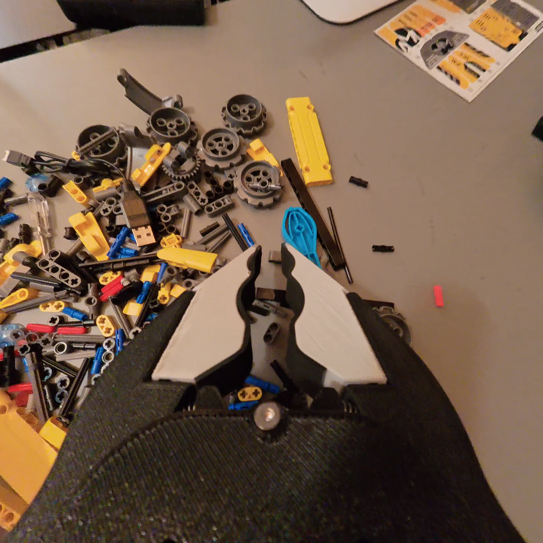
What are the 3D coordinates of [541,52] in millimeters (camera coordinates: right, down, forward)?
(305, -248, 257)

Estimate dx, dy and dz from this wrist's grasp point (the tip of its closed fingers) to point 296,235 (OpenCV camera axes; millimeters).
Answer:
(19, -14, 23)

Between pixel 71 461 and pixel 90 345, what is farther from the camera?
pixel 90 345

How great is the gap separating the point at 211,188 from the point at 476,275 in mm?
224

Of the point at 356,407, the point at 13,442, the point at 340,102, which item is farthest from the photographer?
the point at 340,102

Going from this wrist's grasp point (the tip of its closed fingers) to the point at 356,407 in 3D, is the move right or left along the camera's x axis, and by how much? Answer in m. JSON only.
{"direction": "right", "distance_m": 0.022}

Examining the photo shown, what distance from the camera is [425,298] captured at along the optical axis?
0.176 m

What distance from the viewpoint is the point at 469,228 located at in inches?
7.63

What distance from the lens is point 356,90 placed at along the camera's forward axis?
0.743 feet

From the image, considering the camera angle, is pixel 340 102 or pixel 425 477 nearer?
pixel 425 477

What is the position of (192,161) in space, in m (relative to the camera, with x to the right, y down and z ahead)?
(-0.061, -0.084, 0.175)

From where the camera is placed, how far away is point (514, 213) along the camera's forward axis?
0.656 ft

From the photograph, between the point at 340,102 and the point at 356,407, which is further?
the point at 340,102

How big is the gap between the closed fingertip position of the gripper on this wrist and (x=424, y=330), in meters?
0.129

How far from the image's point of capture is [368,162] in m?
0.205

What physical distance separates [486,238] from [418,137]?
4.35 inches

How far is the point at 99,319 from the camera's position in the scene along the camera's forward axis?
0.152m

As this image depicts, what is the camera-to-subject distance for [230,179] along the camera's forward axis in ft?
0.597

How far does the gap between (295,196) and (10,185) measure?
0.731ft

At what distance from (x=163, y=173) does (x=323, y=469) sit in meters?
0.209

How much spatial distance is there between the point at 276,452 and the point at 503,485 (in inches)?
8.05

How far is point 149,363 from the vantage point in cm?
6.7

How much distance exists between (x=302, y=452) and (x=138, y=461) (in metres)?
0.033

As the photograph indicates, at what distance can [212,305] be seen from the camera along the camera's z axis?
8.9 centimetres

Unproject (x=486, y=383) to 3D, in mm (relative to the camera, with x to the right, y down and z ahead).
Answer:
(152, 80, 162)

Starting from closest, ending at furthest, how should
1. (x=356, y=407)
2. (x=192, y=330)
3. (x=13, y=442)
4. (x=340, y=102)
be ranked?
(x=356, y=407) < (x=192, y=330) < (x=13, y=442) < (x=340, y=102)

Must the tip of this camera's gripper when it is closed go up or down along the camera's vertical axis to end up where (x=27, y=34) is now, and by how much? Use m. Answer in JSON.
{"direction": "up", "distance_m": 0.211}
